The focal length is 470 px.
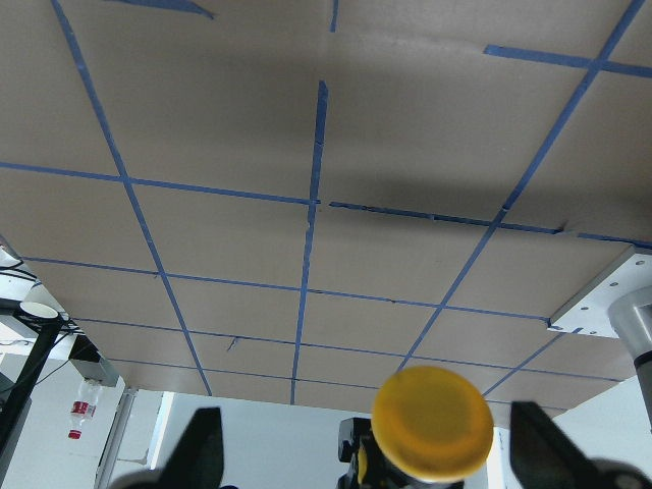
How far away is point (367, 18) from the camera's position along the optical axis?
39.9 cm

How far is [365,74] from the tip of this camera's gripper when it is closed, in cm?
35.9

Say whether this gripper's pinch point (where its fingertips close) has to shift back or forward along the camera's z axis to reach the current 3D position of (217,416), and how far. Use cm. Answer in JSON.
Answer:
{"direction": "back", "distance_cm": 2.0}

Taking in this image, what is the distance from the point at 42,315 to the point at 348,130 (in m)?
0.85

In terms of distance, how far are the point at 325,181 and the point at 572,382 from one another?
0.85 meters

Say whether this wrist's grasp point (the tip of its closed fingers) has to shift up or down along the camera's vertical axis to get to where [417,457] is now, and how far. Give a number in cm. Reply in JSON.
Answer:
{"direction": "down", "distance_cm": 3.7}

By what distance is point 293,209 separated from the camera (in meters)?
0.62

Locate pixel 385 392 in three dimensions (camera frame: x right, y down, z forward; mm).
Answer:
(27, 76, 236)

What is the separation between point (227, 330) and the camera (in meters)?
0.97

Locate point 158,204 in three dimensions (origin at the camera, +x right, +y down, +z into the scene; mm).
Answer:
(-233, -50, 633)

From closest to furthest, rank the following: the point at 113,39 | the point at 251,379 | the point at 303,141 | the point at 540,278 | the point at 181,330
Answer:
1. the point at 113,39
2. the point at 303,141
3. the point at 540,278
4. the point at 181,330
5. the point at 251,379

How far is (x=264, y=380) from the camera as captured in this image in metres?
1.23

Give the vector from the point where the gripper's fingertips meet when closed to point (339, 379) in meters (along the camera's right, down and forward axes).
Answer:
(0.009, 0.285, 1.017)

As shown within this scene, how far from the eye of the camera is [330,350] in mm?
1030

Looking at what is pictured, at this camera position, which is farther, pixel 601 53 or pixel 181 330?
pixel 181 330

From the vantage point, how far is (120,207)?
0.65 meters

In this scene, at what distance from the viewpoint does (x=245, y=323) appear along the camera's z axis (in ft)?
3.07

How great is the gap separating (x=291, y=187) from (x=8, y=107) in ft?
1.05

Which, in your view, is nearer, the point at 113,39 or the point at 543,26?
the point at 543,26

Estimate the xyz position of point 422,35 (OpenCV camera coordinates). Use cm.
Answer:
(7.8, -17.8, 40.7)

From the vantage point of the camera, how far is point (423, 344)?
96.0 cm

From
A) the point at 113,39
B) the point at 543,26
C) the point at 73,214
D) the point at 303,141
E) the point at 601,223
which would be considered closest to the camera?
the point at 543,26

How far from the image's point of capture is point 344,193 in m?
0.59

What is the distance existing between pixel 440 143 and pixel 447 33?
12.8cm

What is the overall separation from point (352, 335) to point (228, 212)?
430mm

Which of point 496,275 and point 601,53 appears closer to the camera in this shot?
point 601,53

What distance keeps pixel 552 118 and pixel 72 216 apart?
63.1cm
